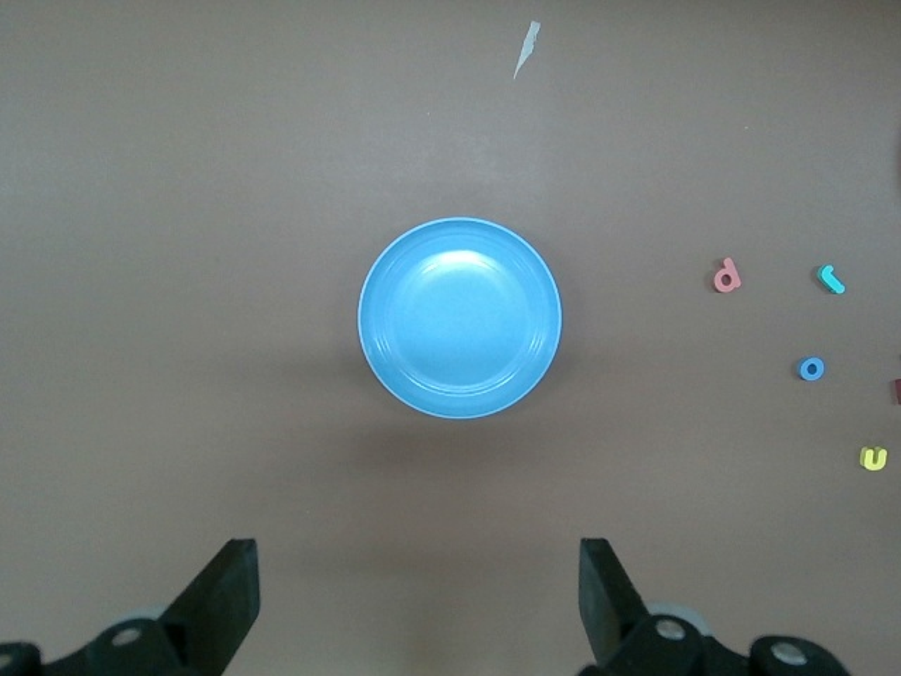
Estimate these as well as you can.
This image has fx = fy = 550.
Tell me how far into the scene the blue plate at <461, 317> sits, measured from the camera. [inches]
21.7 in
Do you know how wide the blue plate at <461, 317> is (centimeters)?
19.8 cm
